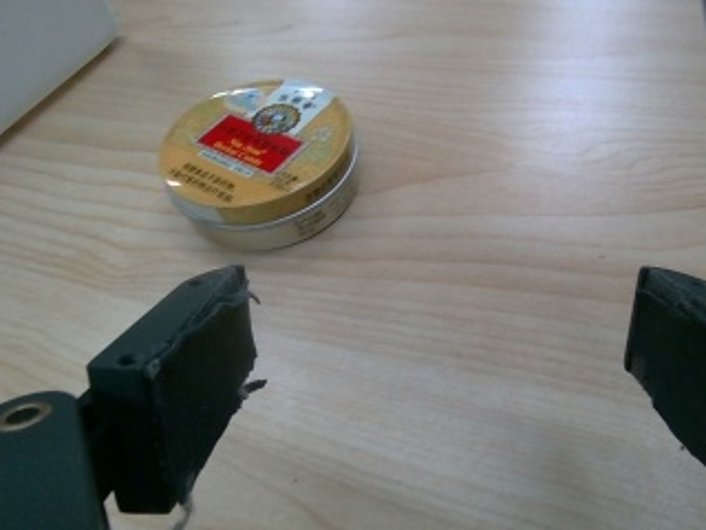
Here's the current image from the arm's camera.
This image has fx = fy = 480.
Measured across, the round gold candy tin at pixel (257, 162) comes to 2.5 inches.
